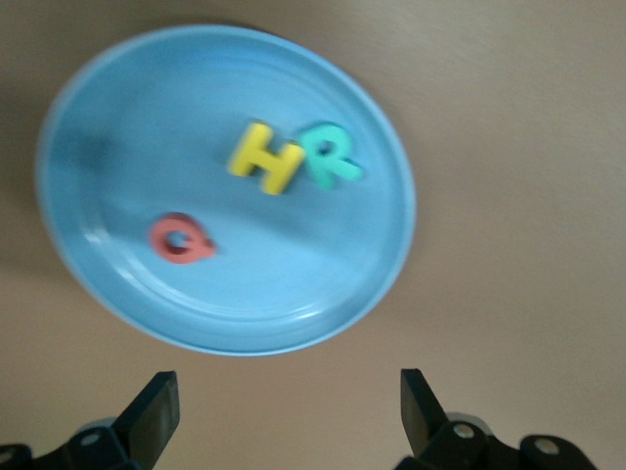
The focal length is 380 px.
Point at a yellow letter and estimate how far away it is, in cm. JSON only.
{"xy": [250, 154], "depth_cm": 19.9}
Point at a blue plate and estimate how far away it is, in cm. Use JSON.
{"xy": [142, 136], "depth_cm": 20.0}
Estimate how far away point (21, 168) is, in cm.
21.1
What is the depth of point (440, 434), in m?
0.104
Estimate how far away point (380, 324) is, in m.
0.279
